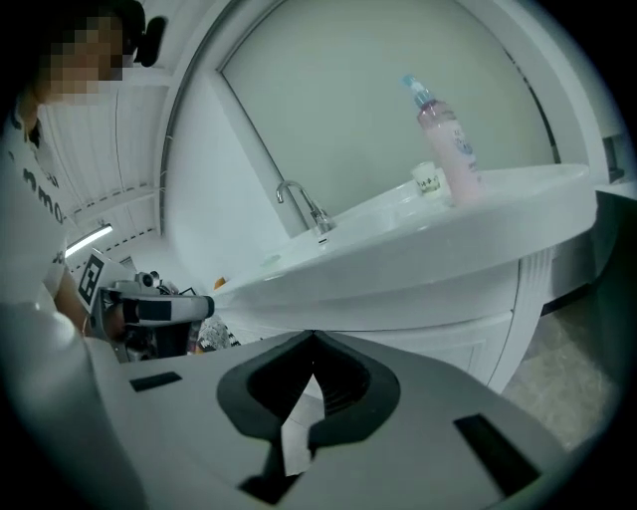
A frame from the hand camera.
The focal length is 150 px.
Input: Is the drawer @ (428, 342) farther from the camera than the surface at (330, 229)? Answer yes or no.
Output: no
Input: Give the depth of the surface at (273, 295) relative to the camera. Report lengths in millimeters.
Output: 214
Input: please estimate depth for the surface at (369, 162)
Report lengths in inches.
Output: 25.3
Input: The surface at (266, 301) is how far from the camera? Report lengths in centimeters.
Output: 23.4
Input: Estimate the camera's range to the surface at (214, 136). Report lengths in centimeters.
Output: 77.9
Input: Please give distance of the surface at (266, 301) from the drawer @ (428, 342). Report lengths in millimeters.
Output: 250
